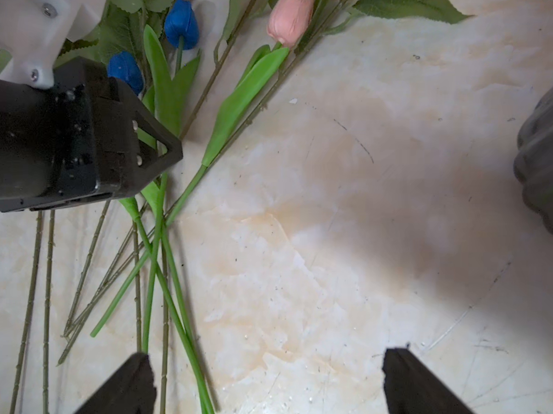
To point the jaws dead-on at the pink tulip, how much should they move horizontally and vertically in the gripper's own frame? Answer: 0.7 inches to the right, 4.1 inches up
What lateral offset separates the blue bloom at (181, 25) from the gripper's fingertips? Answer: 3.4 inches to the left
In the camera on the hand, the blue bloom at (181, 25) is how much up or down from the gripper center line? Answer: 3.8 inches up
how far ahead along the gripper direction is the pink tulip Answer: 9.0 inches
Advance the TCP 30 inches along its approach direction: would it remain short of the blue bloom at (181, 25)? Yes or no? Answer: no
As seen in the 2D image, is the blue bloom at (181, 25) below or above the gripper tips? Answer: above
